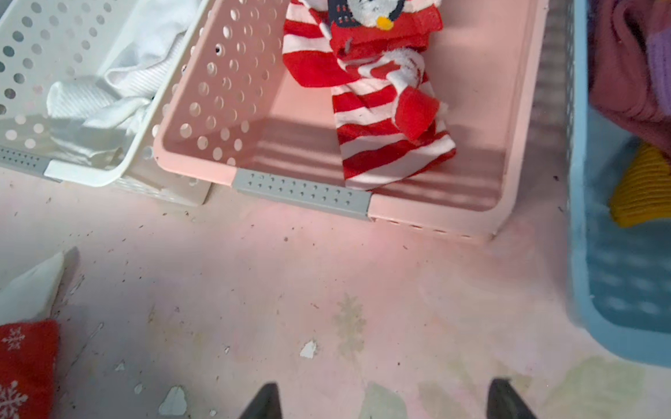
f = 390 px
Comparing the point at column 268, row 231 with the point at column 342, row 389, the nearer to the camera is the point at column 342, row 389.
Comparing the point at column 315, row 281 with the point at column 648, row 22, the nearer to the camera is the point at column 648, row 22.
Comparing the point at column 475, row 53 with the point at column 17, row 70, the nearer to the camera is the point at column 475, row 53.
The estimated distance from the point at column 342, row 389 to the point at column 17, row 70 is 374 millimetres.
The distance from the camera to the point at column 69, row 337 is 334 millimetres.
